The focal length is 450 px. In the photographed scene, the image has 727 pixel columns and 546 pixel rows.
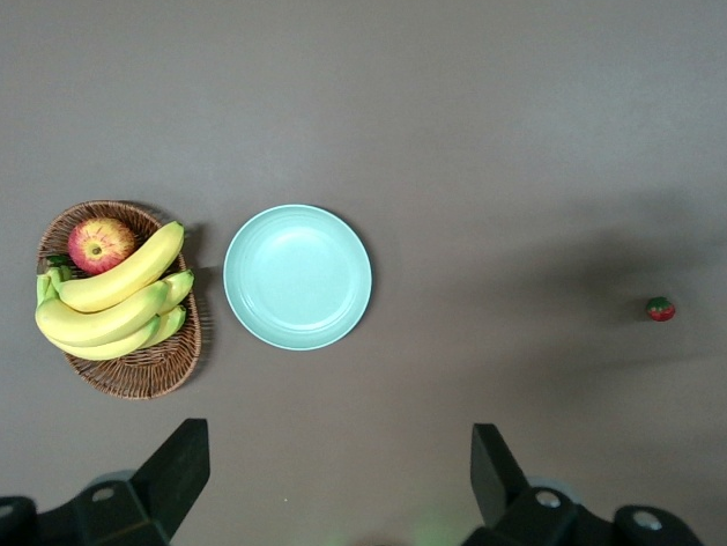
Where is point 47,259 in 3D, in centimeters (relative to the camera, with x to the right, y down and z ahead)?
(-40.4, -1.7, 57.4)

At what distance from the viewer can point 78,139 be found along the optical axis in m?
0.60

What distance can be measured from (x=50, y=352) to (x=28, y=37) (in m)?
0.43

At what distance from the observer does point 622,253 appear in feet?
1.97

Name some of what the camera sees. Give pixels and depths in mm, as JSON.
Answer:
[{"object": "wicker basket", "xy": [134, 378], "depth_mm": 643}, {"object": "red-yellow apple", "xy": [102, 244], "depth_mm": 553}, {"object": "empty mint-green plate", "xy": [297, 277], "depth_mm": 619}]

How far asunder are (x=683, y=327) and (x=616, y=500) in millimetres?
282

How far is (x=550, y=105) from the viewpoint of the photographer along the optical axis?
0.57m

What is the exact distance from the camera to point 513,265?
60.8 cm

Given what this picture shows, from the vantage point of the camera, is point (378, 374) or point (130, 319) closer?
point (130, 319)

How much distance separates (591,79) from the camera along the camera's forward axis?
55.9 cm

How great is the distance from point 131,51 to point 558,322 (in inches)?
26.40

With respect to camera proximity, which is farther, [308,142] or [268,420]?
[268,420]

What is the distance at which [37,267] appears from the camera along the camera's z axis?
1.917 feet

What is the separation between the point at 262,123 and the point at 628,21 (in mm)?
470

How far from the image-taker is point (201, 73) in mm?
575

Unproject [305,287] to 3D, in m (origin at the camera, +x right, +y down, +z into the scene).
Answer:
(-0.079, 0.020, 0.621)

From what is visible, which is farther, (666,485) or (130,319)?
(666,485)

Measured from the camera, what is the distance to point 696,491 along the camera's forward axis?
65.9 cm
